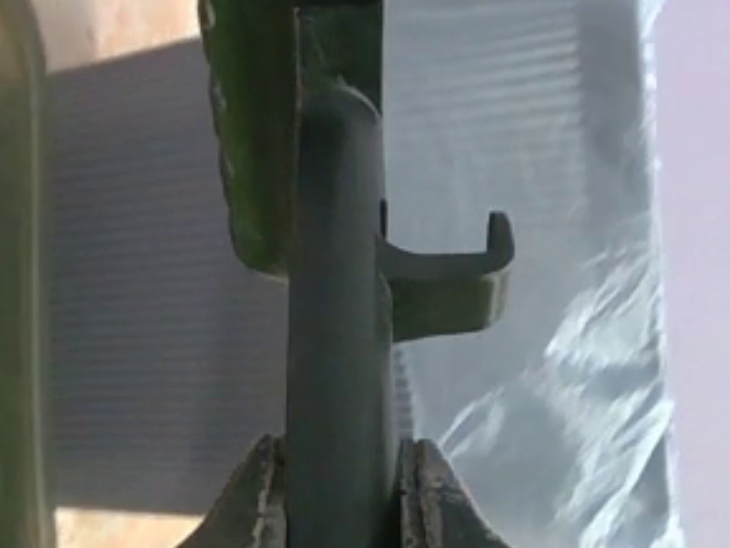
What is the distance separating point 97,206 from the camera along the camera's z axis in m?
0.43

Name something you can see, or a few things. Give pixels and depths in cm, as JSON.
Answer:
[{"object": "scoop handle", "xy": [333, 293], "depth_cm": 13.0}]

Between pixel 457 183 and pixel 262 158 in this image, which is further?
pixel 457 183

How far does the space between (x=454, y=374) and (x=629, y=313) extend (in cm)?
6.1

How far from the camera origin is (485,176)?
0.36 m

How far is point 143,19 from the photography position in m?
0.69

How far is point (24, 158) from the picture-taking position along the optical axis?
36.6cm

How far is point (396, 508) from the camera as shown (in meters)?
0.12

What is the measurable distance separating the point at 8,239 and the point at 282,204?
236 mm

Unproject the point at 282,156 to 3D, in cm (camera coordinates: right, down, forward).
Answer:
(-1.2, -1.7, 16.0)

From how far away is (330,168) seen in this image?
0.14 metres

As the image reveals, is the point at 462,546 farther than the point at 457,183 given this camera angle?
No

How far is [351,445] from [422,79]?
28.0 cm

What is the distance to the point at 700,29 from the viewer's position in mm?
855

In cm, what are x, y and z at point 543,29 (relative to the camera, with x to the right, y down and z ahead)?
(6.0, -8.3, 37.6)

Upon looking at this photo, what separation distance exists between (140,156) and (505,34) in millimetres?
149

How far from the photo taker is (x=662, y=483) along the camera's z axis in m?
0.38
